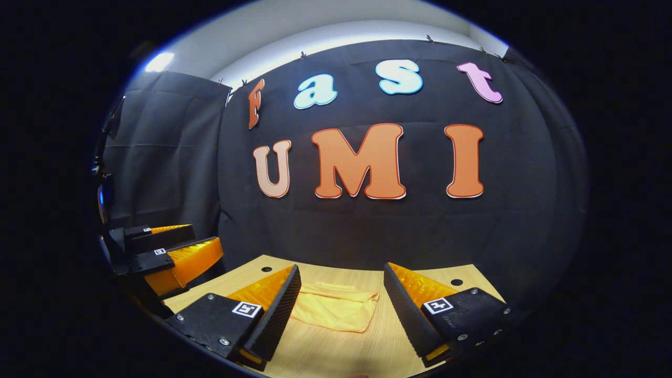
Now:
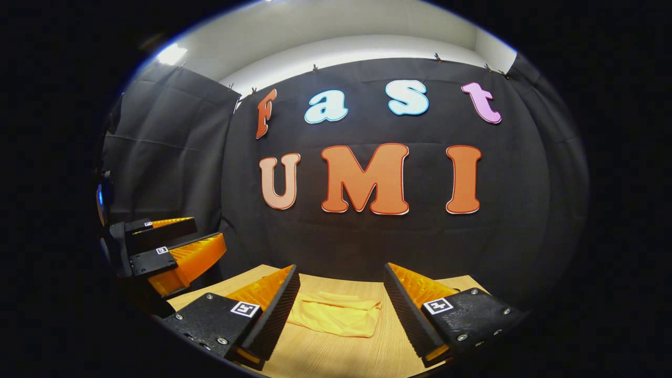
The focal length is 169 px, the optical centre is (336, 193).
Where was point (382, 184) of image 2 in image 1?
[376, 166]
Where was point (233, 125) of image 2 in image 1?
[226, 118]
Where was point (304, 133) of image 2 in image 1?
[295, 119]
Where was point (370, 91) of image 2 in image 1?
[360, 72]
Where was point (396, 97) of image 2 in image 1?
[387, 77]
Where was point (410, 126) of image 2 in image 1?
[404, 105]
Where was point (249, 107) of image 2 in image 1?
[240, 99]
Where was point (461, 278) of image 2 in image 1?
[465, 268]
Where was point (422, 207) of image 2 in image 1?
[420, 190]
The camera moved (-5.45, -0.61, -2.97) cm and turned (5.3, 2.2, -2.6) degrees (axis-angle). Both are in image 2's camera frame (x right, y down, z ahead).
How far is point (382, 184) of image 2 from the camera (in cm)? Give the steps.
In image 1: (376, 166)
Lens distortion: small
Without the rotation = (376, 166) rotated by (-5.3, -2.2, 2.6) degrees = (370, 184)
Disparity in x = 370 - 382 = -12 px
Pixels from centre = 370 - 336 = 34 px
Depth = (focal length * move right - pixels from centre * move ahead) / disparity = (169 * (-5.45) - 34 * (-2.97)) / (-12) = (-921.05 - (-100.98)) / (-12) = -820.07 / (-12) = 68.3 cm
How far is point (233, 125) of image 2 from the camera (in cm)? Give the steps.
In image 1: (226, 118)
Lens distortion: too large to triangulate
Depth by eye: about 87.6 cm
